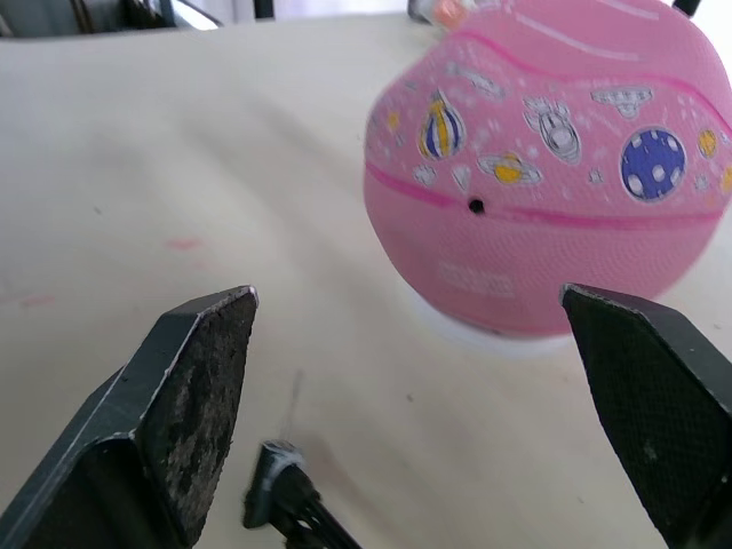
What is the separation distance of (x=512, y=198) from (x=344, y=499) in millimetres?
141

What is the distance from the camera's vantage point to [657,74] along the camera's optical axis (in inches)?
6.75

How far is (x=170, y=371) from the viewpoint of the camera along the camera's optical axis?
6.3 centimetres

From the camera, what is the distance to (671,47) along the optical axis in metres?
0.175

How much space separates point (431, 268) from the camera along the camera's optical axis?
20.7 cm

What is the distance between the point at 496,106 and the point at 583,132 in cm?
3.5

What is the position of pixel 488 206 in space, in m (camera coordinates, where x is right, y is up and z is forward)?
(0.049, 0.025, 0.176)

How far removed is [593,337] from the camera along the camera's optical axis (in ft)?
0.291

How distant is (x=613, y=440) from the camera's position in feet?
0.264

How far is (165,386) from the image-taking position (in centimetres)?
6.1

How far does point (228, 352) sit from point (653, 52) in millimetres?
198

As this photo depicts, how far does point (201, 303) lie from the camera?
0.080m

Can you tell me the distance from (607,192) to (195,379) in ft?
0.527

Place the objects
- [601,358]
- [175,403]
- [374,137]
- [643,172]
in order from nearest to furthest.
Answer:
[175,403] → [601,358] → [643,172] → [374,137]

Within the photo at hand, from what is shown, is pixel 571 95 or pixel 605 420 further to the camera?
pixel 571 95

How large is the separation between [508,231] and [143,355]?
0.146 metres

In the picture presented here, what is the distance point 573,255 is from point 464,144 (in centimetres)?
6.2

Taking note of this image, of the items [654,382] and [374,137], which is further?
[374,137]

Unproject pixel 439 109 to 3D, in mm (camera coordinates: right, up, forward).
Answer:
(32, 67, 187)

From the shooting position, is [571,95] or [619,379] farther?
[571,95]

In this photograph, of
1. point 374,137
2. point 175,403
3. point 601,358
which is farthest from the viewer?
point 374,137

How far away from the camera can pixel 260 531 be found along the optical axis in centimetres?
17.4

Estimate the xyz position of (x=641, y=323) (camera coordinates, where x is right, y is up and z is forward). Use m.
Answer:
(0.046, -0.009, 0.073)
